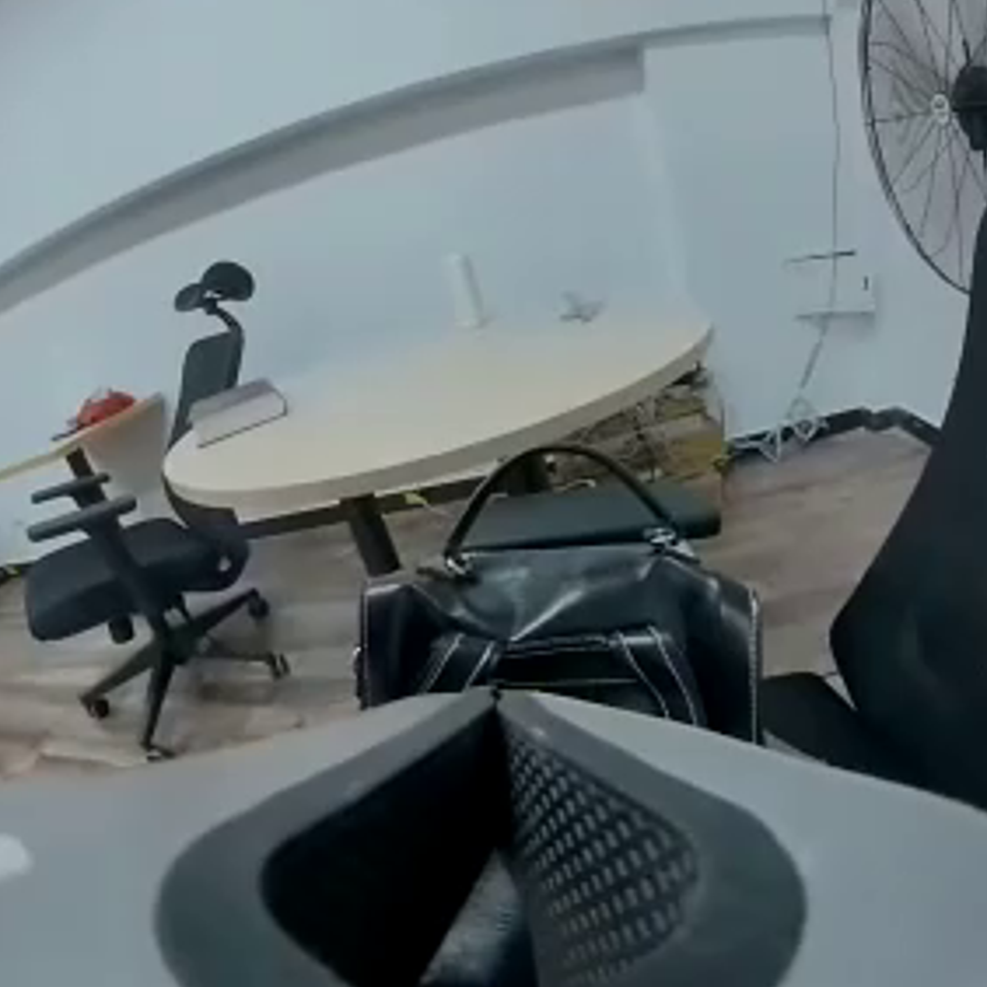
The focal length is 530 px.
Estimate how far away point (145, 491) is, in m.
1.981
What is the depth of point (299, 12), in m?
1.280
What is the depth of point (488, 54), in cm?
131.8
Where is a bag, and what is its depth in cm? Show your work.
Location: (631, 624)
Endpoints: (417, 570), (759, 602)
Apparent size = √((759 − 417)² + (602 − 570)²) = 343 px
Real size ≈ 19.1 cm
Depth = focal length × real size / apparent size = 530 × 19.1 / 343 = 29.5 cm
